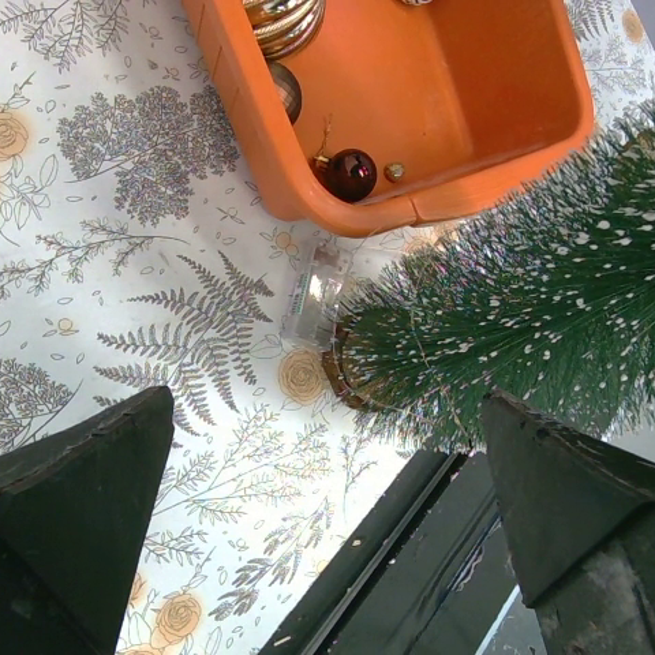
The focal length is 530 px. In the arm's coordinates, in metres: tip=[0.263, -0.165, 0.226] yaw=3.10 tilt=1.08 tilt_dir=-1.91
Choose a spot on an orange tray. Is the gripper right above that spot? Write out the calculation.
Orange tray: pixel (467, 92)
Spot straight below the gripper: (162, 403)
Error right in the image ~ 0.237 m
Error up in the image ~ 0.271 m
Image right, in the arm's axes = (cos(yaw), sin(yaw)) = (cos(3.10), sin(3.10)) = (-0.999, 0.042)
Image up, in the arm's axes = (-sin(yaw), cos(yaw)) = (-0.042, -0.999)
Move = error right * image right + error up * image up = 0.237 * (-0.999, 0.042) + 0.271 * (-0.042, -0.999) = (-0.248, -0.261) m
New position = tip + move = (0.263, -0.165) + (-0.248, -0.261) = (0.015, -0.426) m
Length of the move = sqrt((-0.248)**2 + (-0.261)**2) = 0.360 m
Lined up (within 0.02 m)? 0.360 >= 0.02, so no
